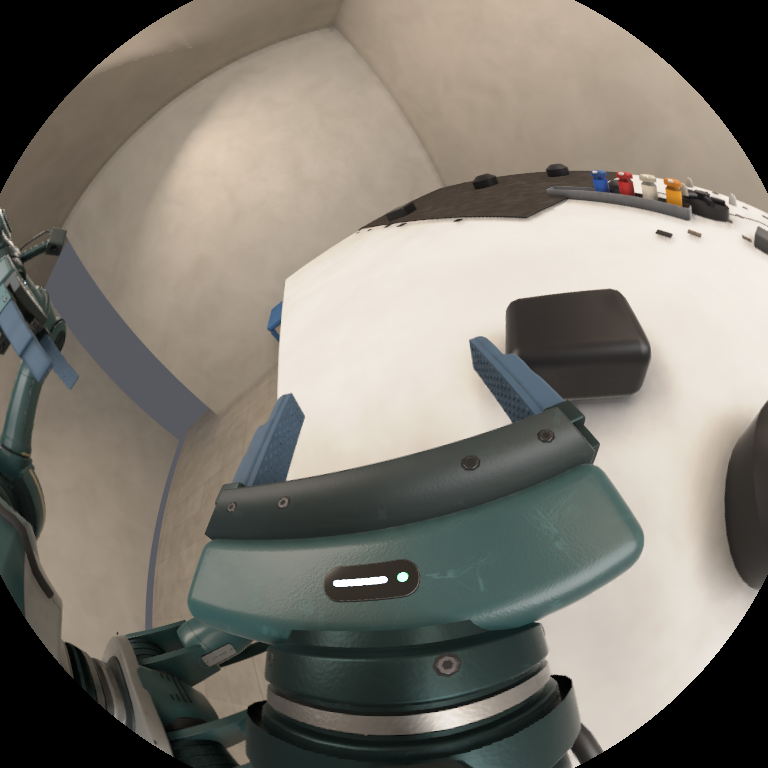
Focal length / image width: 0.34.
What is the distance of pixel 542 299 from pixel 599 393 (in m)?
0.083

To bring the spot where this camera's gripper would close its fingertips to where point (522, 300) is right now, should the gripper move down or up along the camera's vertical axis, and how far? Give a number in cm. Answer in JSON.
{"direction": "up", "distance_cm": 6.4}

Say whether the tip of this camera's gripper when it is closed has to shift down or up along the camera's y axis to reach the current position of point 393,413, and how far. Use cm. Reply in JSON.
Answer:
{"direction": "down", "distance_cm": 3.0}

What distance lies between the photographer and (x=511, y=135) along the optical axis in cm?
105.2

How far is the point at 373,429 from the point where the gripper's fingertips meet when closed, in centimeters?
10.0

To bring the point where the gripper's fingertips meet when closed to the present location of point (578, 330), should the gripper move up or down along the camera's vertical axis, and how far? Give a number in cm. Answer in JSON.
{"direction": "up", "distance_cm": 3.2}

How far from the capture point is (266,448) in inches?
4.33

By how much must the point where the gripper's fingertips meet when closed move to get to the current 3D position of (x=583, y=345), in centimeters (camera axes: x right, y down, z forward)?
(12.4, -2.1, -2.8)

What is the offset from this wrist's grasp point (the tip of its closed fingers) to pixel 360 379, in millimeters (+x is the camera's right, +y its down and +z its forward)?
(-27, -3, 155)

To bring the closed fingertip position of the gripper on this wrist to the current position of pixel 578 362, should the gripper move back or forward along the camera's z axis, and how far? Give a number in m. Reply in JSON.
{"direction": "back", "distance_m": 0.026}

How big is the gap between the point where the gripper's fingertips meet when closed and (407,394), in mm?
102

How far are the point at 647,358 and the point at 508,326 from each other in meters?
0.106

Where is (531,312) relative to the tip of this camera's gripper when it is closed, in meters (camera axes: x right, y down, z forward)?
(0.110, -0.050, 0.012)

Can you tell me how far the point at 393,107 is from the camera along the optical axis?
1531mm

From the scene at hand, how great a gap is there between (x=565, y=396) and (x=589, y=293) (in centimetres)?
8.3

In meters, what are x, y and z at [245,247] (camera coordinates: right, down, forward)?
(-1.274, -1.255, 1.910)

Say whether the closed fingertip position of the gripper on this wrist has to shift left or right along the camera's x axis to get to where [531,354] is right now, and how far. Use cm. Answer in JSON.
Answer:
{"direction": "right", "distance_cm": 9.4}

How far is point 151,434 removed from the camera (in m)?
2.545

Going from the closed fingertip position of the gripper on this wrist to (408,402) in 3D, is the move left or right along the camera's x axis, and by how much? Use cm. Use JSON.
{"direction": "right", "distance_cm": 2.5}

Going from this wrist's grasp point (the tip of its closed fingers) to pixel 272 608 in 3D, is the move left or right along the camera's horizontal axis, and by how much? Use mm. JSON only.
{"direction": "left", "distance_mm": 22}
